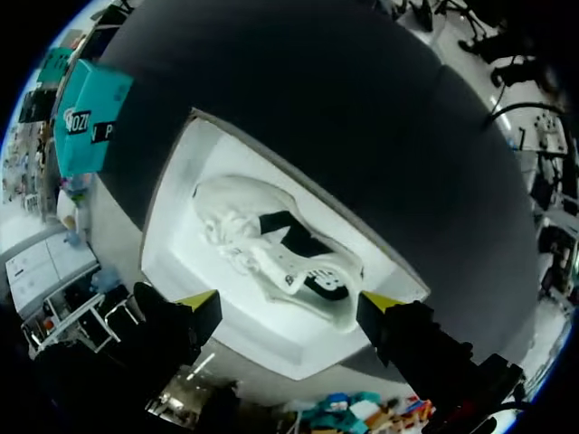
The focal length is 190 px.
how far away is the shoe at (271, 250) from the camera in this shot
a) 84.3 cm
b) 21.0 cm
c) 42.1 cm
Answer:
b
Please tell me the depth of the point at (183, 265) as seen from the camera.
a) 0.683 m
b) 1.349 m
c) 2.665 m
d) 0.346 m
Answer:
d
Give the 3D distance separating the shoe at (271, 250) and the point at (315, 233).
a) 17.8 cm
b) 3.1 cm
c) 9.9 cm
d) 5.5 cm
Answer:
c
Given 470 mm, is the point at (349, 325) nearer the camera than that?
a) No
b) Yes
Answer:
b
